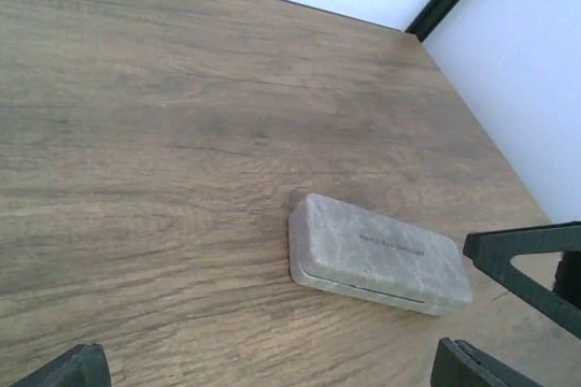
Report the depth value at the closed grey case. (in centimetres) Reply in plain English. About 32.8 centimetres from the camera.
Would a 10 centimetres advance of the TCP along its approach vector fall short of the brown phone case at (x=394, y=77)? I can't see the brown phone case here.
